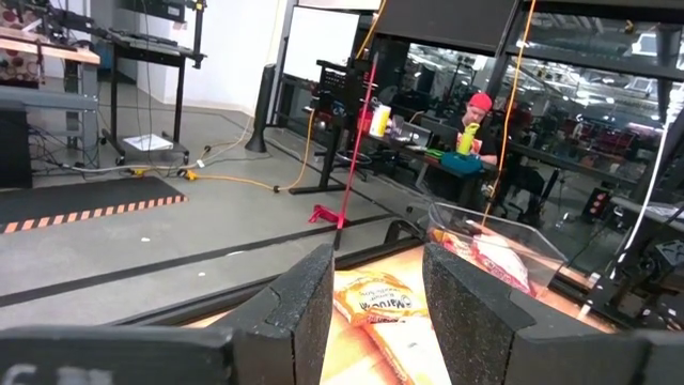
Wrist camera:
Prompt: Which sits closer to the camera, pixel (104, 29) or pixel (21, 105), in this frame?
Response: pixel (21, 105)

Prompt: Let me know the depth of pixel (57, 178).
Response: roughly 2.21 m

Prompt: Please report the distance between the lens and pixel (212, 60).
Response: roughly 3.89 m

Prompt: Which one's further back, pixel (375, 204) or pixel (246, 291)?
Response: pixel (375, 204)

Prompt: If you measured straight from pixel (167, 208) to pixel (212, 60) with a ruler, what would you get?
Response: roughly 2.34 m

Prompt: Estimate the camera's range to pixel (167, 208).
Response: roughly 2.23 m

